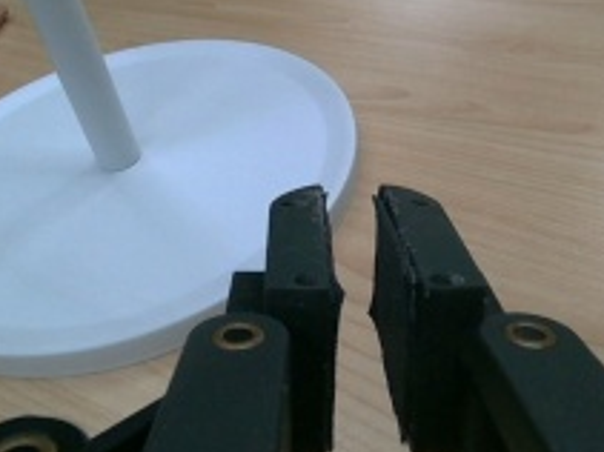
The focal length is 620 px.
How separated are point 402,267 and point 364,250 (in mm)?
144

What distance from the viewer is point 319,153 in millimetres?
258

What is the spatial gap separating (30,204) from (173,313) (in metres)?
0.10

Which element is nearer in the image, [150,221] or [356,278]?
[356,278]

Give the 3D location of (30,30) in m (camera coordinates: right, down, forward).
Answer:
(-0.185, -0.134, 0.425)

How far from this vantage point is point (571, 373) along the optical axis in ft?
0.21

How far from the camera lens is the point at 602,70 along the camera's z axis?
0.949 feet

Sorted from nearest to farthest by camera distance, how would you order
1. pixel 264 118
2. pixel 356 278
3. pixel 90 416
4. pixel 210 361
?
pixel 210 361 < pixel 90 416 < pixel 356 278 < pixel 264 118

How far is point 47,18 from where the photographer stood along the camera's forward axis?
0.728ft

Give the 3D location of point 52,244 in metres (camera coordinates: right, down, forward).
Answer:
(-0.096, 0.007, 0.242)

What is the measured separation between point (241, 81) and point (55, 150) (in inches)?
3.70

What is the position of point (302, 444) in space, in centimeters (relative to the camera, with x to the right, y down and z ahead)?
(0.0, 3.0, 8.4)

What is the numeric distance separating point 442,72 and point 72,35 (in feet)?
0.57

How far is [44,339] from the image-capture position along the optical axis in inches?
8.10

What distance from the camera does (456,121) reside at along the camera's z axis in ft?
0.91

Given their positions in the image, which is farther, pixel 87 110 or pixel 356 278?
pixel 87 110

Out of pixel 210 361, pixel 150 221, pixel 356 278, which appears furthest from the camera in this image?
pixel 150 221

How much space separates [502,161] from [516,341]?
19.4 cm

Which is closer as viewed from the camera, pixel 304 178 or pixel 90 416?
pixel 90 416

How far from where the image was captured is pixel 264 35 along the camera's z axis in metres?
0.37

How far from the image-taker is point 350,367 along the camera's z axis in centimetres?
19.3

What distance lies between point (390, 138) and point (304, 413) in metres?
0.21

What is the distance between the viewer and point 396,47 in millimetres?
334
